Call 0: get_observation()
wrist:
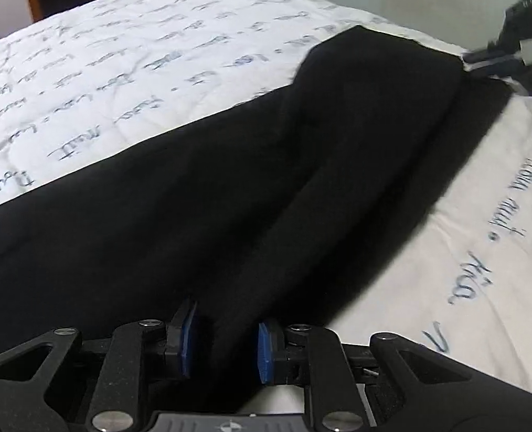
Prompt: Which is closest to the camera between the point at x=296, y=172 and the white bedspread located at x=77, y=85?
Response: The point at x=296, y=172

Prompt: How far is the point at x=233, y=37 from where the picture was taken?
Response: 38.7 cm

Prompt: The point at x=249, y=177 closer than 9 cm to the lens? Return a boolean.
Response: False

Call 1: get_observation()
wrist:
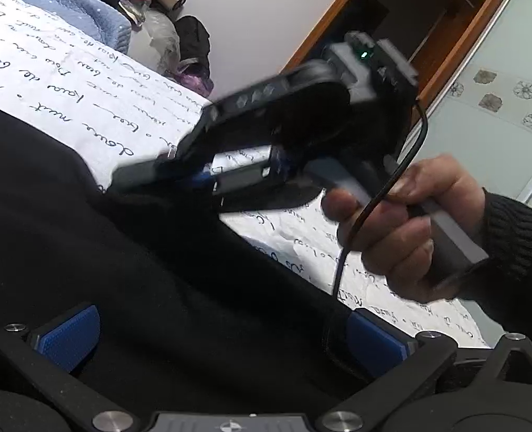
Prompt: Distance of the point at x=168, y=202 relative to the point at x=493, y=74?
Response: 151.4 cm

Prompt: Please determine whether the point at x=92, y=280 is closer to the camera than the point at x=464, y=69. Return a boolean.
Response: True

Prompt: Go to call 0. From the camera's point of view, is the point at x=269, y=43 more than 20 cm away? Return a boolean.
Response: True

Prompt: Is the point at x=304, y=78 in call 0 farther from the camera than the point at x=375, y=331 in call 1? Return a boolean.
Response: True

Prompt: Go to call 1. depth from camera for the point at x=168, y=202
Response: 23.7 cm

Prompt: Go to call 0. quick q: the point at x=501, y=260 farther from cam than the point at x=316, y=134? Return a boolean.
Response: False

